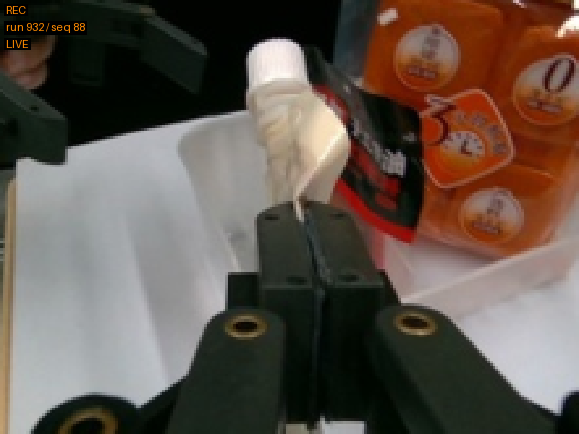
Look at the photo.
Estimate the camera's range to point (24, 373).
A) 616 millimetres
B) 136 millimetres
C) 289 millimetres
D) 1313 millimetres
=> C)
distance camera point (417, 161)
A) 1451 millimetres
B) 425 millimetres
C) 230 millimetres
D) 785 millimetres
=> C)
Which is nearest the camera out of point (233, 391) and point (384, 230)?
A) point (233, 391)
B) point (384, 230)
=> A)
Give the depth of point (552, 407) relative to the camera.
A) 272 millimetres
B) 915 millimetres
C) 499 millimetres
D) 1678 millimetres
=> A)
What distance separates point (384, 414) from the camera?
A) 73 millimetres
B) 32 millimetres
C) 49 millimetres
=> A)
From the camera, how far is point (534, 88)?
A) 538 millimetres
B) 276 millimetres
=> B)
